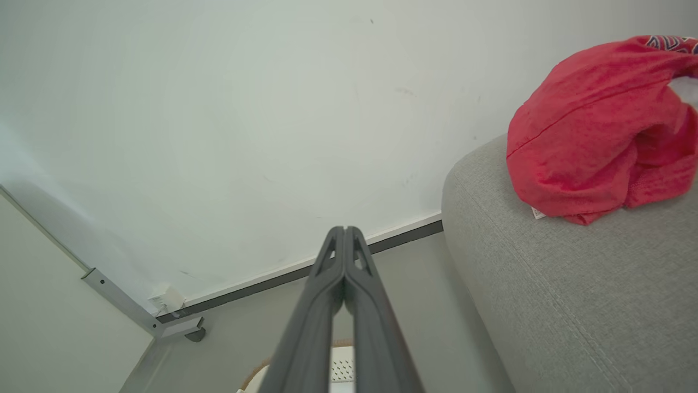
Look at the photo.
What is the true 3D distance from the point at (354, 176) to the seat at (573, 284)? Tell me briefly.
The point at (354, 176) and the seat at (573, 284) are 57.0cm apart.

What's the depth of the point at (354, 176) in this frame? Answer in a sentence.
The estimated depth of the point at (354, 176) from the camera is 73.6cm.

From the camera, how far is the seat at (573, 284)? Tell me briefly.
The seat at (573, 284) lies at roughly 21.9cm from the camera.

Looking from the camera, how much further away is the point at (181, 185) than the point at (418, 116)? Answer in a sentence.
Along the optical axis, the point at (181, 185) lies beyond the point at (418, 116) by 11.6cm.

What is the distance between the camera and the point at (403, 199)? Tell me briefly.
The point at (403, 199) appears at a camera distance of 77.0cm.

The point at (328, 180) is how far from the point at (405, 194)? Answer in a sentence.
The 3D distance between the point at (405, 194) and the point at (328, 180) comes to 22.4cm.

How distant is the point at (418, 116) from the point at (181, 185)? Answer in a sentence.
A string stretched from the point at (181, 185) to the point at (418, 116) would measure 67.5cm.

